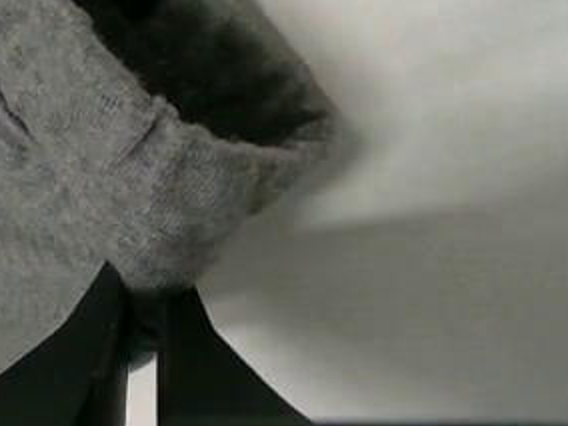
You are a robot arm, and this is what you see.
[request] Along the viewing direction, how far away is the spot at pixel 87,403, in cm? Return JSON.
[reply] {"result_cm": 8.1}
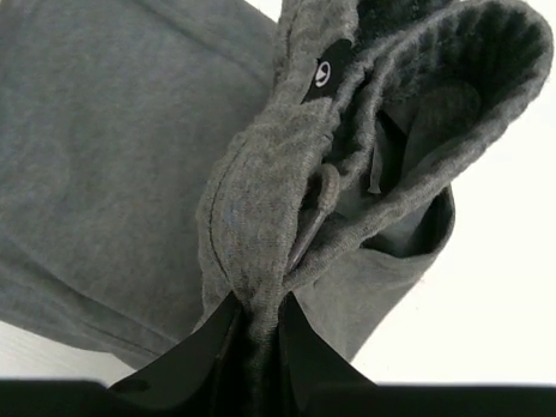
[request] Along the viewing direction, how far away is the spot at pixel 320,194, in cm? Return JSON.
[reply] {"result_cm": 12.7}
